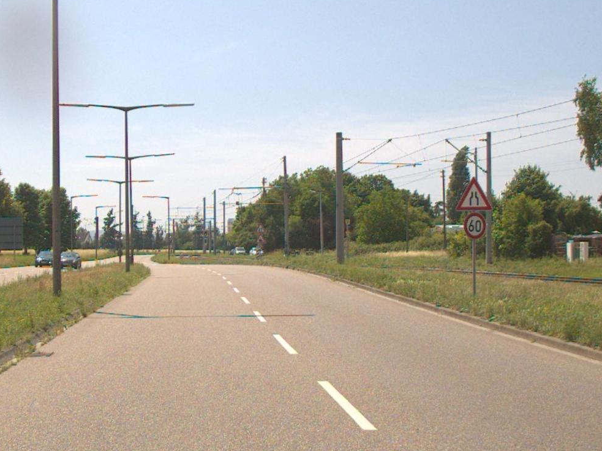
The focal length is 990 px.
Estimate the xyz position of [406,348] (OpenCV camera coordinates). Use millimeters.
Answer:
(1535, 1722, 14724)

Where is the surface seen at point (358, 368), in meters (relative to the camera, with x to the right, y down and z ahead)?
(0.71, 1.69, 12.38)

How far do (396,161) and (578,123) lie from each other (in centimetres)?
1058

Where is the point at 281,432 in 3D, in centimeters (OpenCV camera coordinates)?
(-16, 160, 799)

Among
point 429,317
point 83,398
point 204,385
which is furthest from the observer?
point 429,317

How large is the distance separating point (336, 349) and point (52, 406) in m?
6.00

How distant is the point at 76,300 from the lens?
938 inches

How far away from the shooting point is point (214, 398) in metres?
9.79

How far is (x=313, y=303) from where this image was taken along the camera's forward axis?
81.0 ft

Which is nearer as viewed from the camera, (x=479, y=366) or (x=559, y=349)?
(x=479, y=366)

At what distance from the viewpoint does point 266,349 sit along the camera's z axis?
14498mm

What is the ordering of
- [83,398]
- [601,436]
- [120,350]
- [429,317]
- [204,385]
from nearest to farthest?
[601,436]
[83,398]
[204,385]
[120,350]
[429,317]

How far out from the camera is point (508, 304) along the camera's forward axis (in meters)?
18.9

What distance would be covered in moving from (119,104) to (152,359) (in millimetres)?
41966

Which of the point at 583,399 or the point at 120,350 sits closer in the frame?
the point at 583,399

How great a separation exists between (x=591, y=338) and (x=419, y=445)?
7553 millimetres

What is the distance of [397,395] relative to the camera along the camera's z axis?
33.0 ft

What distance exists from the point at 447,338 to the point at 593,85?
43.8 m

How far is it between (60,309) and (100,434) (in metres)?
13.0

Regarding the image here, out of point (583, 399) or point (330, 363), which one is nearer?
point (583, 399)

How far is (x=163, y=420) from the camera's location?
8.50m

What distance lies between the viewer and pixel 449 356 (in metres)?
13.7

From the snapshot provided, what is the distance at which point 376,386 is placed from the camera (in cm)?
1074
